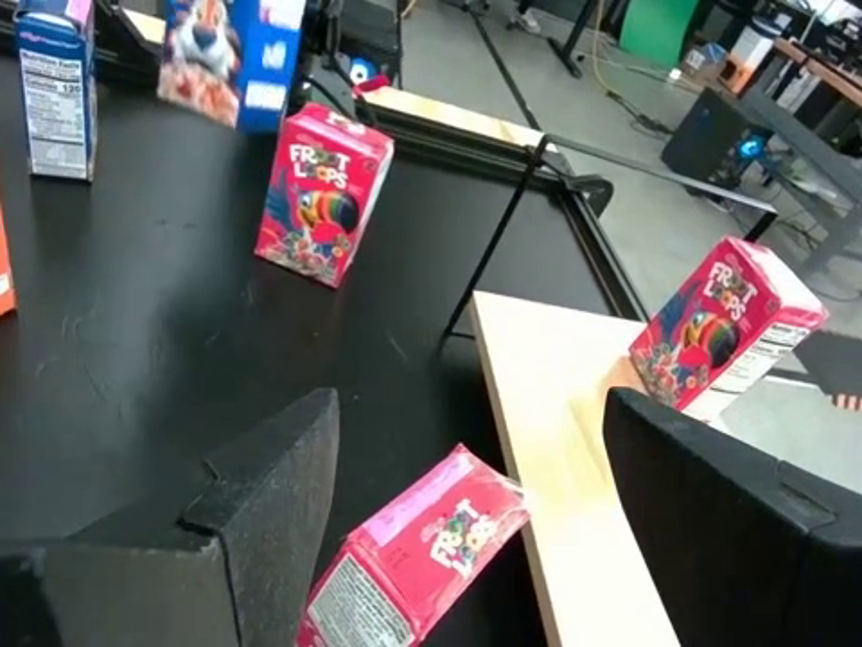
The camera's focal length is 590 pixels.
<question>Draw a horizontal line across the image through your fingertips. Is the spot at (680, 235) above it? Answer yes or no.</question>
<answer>Yes.</answer>
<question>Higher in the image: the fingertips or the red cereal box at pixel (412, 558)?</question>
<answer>The fingertips.</answer>
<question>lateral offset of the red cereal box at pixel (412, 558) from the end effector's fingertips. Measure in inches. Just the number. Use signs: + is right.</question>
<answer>-0.7</answer>
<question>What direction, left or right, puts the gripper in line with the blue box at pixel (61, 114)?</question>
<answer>left</answer>
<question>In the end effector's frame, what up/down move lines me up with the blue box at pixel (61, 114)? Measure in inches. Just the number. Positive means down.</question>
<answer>-1.9</answer>
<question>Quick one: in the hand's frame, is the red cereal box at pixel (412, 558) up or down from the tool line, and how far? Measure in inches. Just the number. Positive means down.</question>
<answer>3.7</answer>
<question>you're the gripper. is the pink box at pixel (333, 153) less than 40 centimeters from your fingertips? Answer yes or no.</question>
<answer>Yes.</answer>
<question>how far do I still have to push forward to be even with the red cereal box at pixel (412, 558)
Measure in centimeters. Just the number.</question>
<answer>6.6</answer>
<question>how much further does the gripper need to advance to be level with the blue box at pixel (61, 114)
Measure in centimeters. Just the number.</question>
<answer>34.7</answer>
